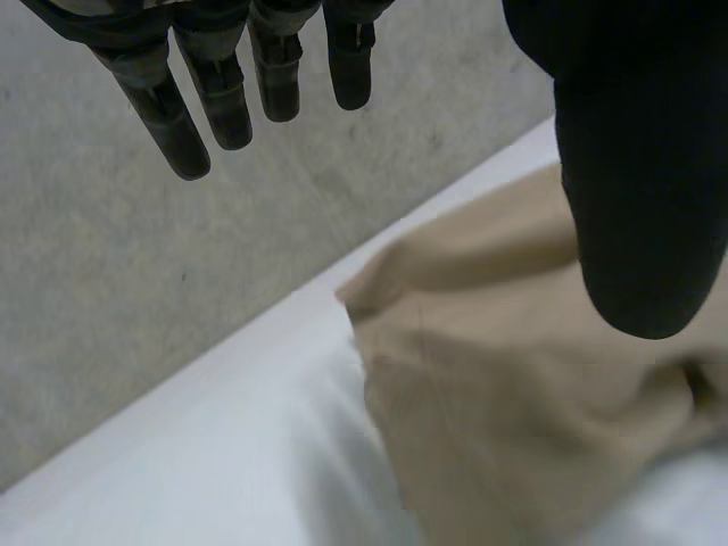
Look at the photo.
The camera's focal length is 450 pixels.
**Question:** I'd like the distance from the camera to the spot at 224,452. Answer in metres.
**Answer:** 0.321 metres

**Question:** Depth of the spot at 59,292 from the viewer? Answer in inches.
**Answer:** 20.9 inches

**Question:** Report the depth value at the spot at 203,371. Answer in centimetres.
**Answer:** 52.4 centimetres

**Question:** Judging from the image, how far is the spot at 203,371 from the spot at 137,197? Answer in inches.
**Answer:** 9.1 inches

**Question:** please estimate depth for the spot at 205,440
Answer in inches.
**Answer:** 13.9 inches

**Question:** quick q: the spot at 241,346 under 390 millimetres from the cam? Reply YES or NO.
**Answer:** NO

